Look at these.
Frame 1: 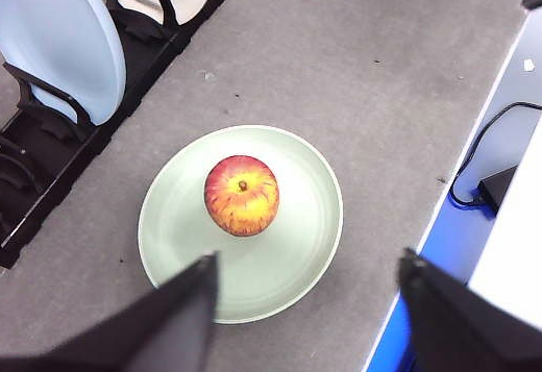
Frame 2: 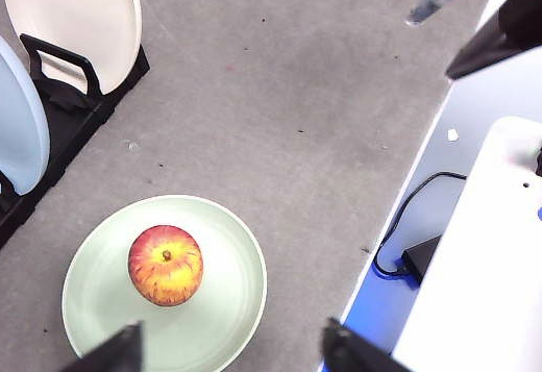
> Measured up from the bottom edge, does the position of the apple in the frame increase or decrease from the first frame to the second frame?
decrease
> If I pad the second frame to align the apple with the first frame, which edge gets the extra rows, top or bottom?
bottom
